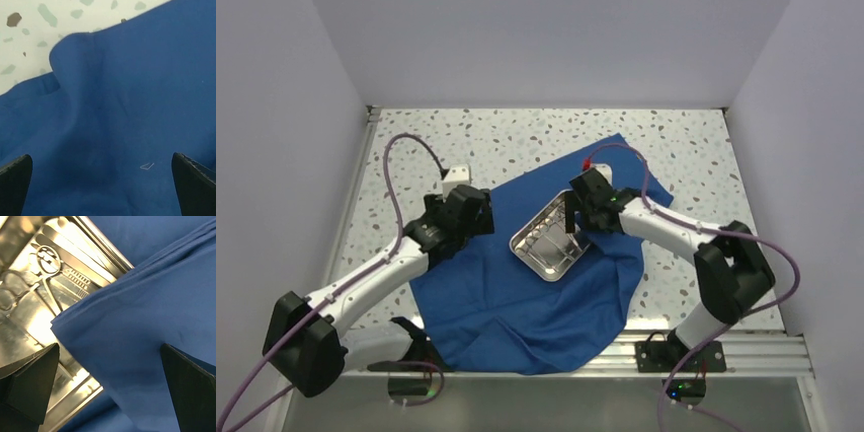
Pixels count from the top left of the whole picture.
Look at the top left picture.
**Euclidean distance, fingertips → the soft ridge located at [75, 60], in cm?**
8.6 centimeters.

